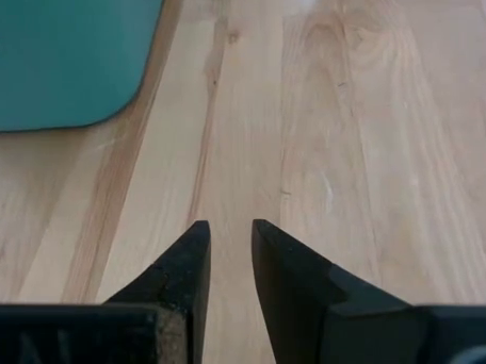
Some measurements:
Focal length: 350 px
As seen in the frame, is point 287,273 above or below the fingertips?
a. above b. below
b. below
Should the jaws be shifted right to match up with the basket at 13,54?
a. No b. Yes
a. No
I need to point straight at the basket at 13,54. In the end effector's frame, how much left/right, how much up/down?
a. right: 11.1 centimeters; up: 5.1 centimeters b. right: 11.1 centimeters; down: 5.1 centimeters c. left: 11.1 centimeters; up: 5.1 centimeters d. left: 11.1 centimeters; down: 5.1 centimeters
c. left: 11.1 centimeters; up: 5.1 centimeters
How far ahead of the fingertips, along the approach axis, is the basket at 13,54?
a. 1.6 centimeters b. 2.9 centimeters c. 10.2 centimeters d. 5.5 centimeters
c. 10.2 centimeters
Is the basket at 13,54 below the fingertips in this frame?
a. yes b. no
b. no
